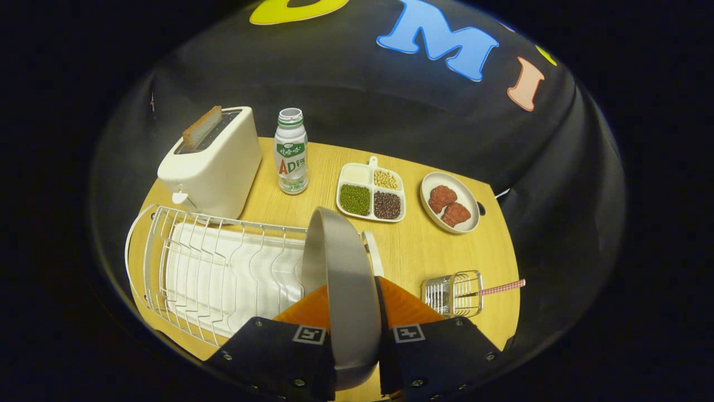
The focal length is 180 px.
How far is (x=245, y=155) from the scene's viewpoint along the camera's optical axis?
28.1 centimetres

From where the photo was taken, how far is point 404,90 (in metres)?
0.394

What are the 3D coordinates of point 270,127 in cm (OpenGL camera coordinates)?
(-28.6, 29.0, -46.9)

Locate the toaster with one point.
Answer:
[215, 162]

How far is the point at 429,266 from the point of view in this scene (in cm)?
34.7

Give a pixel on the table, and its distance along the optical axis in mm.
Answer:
(413, 251), 358 mm

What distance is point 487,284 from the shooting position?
34.9 centimetres

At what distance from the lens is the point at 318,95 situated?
1.296ft

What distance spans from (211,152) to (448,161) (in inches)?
29.25

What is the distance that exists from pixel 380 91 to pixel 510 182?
839 mm

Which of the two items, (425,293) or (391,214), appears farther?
(391,214)

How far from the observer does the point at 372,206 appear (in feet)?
1.236

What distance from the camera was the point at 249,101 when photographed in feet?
1.187

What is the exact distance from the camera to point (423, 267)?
34.3 centimetres

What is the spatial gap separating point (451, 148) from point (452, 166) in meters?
0.108

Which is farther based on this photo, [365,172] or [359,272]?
[365,172]

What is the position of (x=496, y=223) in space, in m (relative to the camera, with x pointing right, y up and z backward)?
(0.447, -0.056, -0.489)

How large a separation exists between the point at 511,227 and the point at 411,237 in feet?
2.430

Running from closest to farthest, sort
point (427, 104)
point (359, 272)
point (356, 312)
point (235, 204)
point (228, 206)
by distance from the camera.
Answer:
point (356, 312) < point (359, 272) < point (228, 206) < point (235, 204) < point (427, 104)
